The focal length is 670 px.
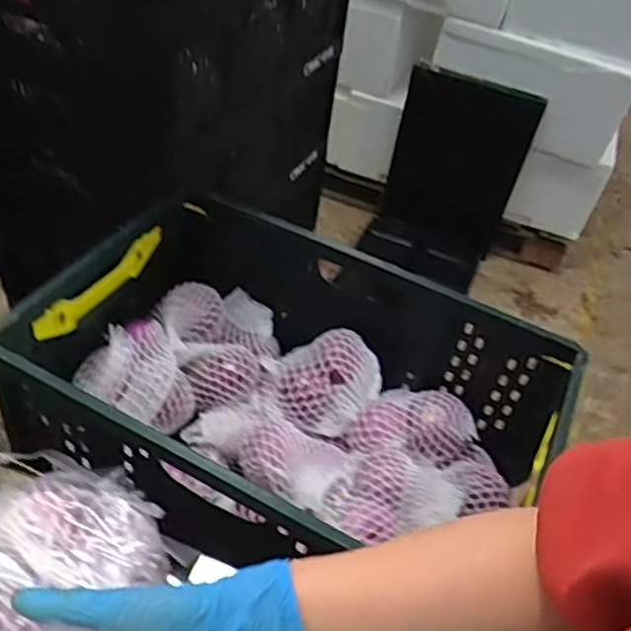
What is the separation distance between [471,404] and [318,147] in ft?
1.97

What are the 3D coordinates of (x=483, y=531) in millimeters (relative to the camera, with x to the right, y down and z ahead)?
(101, 131, 411)

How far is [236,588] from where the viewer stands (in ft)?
1.35

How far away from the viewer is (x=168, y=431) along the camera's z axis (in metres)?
0.89

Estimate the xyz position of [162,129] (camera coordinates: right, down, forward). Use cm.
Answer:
(-20.2, -24.5, 87.9)

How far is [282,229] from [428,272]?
1.03 metres

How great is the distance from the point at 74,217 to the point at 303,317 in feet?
1.30

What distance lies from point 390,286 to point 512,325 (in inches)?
6.05

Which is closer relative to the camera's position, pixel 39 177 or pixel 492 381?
pixel 492 381

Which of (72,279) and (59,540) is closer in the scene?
(59,540)

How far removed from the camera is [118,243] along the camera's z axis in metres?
0.87

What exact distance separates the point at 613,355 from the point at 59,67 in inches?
53.49

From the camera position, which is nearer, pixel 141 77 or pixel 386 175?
pixel 141 77

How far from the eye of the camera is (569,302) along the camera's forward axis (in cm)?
168.8

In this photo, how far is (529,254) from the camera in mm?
1709

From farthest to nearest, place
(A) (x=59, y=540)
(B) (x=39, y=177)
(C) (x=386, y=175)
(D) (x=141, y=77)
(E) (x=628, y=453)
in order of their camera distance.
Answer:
(C) (x=386, y=175), (B) (x=39, y=177), (D) (x=141, y=77), (A) (x=59, y=540), (E) (x=628, y=453)

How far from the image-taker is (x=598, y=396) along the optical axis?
159.4 cm

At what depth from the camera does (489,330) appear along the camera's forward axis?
2.651ft

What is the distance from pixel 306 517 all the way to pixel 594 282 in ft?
4.37

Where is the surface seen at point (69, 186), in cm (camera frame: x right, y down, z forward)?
(-37.1, -19.5, 99.8)

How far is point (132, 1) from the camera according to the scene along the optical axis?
0.76 metres

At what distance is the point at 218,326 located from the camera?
0.97 metres

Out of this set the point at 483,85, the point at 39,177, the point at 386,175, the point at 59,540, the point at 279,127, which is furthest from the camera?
the point at 386,175
